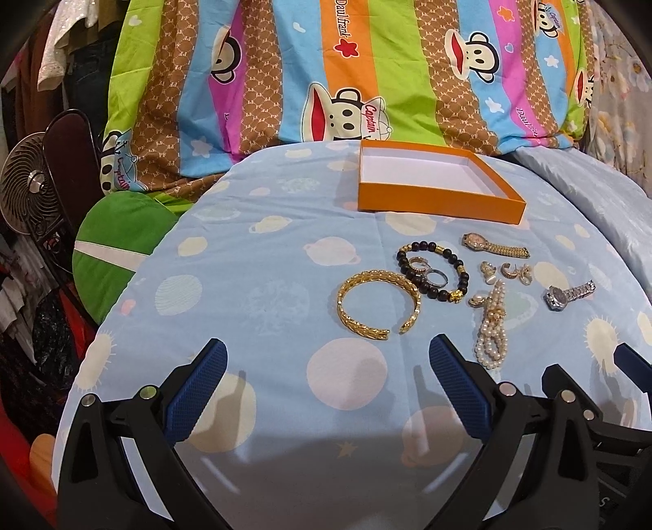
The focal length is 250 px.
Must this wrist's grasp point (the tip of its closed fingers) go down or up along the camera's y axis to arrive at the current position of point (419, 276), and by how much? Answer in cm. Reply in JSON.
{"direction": "up", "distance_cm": 2.6}

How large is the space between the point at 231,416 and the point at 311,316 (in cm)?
8.5

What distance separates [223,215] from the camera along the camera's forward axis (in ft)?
0.930

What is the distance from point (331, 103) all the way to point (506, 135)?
17.57 inches

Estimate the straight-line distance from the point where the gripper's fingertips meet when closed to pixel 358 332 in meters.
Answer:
0.035

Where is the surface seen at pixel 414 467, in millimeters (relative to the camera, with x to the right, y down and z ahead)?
(45, 103, 91)

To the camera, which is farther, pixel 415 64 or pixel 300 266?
pixel 415 64

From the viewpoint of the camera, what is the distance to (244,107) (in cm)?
54.5

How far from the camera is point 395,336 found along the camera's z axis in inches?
6.04

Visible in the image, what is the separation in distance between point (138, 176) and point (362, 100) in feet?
1.838

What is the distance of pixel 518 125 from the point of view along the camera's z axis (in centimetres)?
47.7

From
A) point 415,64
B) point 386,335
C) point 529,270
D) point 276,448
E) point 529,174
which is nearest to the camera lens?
point 276,448

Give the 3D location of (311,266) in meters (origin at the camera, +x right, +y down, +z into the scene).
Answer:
(-0.012, 0.001, 0.207)

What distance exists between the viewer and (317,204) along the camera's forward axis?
0.285 metres

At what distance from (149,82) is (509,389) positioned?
68.2 centimetres

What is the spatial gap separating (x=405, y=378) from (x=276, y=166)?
37.7 cm

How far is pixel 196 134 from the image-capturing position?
19.75 inches

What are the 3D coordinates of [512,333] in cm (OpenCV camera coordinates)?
(13.5, 5.0, 14.1)

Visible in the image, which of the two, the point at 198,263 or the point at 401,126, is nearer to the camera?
the point at 198,263

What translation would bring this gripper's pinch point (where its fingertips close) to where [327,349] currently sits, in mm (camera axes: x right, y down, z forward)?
(1, 18, 19)

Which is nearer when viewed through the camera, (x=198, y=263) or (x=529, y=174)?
(x=198, y=263)

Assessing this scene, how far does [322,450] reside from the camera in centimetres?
10.4

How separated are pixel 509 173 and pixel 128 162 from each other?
0.806 meters

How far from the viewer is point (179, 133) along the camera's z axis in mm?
471

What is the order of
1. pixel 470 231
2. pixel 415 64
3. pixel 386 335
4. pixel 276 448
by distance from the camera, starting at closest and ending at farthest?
pixel 276 448 < pixel 386 335 < pixel 470 231 < pixel 415 64

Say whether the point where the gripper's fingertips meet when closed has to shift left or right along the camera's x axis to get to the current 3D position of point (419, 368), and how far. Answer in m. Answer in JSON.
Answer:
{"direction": "right", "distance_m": 0.056}

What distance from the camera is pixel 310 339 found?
0.156 metres
